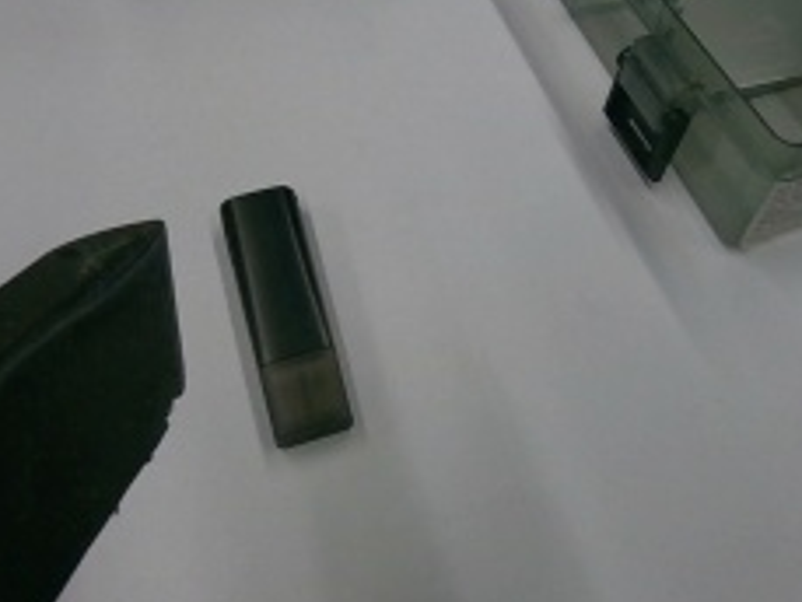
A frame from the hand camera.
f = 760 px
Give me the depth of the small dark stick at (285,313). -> 0.166 m.
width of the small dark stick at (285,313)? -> 0.017 m.
